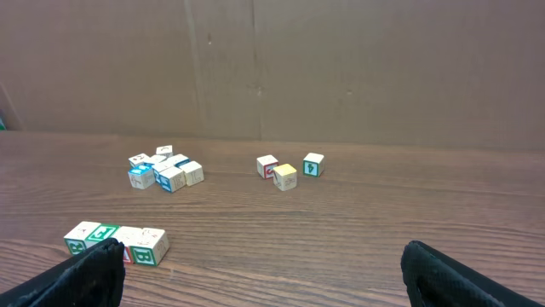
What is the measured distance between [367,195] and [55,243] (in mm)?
450

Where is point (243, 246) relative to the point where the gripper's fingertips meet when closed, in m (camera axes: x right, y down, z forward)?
(-0.034, 0.084, 0.253)

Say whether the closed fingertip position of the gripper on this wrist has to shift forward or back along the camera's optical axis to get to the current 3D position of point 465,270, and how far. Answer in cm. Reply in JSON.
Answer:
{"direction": "back", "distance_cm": 2.4}

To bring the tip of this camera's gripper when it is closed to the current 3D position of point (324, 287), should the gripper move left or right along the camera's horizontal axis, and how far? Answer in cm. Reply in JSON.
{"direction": "right", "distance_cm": 5.8}

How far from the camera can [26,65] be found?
2.408ft

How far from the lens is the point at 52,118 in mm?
799

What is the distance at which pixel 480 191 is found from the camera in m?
0.429

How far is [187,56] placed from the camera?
609mm

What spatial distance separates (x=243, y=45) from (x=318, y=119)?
0.222m

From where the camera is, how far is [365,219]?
0.382 meters

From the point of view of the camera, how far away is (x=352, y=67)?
54.6 centimetres

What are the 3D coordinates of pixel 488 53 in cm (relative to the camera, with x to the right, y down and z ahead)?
(38.9, -17.6, 48.7)

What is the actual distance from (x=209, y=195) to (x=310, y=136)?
0.279m

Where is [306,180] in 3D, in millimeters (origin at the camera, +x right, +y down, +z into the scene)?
(64, 49, 483)

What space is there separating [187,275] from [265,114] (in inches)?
15.61

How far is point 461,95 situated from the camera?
1.726ft

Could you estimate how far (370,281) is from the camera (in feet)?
0.960

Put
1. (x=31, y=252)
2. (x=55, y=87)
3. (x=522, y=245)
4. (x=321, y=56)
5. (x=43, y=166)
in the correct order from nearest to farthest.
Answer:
(x=522, y=245)
(x=31, y=252)
(x=321, y=56)
(x=43, y=166)
(x=55, y=87)

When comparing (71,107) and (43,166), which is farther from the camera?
(71,107)

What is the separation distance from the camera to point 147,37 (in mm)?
611

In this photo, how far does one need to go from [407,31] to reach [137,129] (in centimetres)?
66.7

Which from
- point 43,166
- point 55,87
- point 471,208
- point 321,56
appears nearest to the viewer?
point 471,208

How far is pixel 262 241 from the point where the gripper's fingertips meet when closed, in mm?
272

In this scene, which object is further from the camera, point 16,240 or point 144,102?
point 144,102

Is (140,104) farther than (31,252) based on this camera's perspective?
Yes

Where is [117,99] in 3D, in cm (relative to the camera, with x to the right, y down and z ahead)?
(-39.4, -13.6, 70.8)

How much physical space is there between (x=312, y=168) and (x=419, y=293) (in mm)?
403
